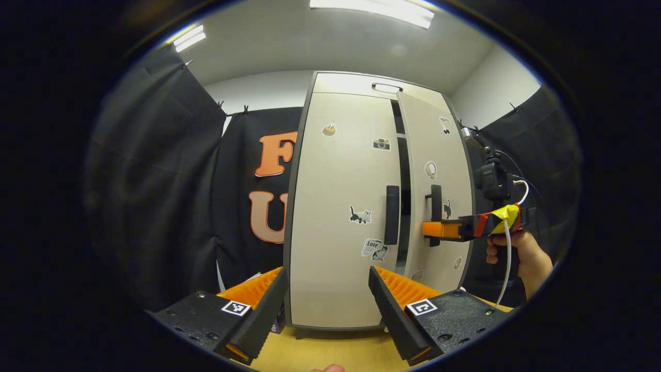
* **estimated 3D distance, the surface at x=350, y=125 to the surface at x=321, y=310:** 58.1 cm
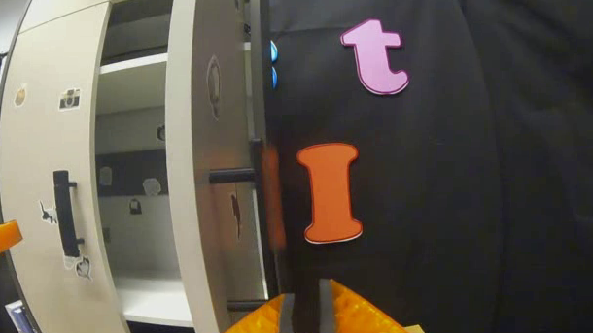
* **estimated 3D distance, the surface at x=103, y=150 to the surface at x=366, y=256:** 81.9 cm
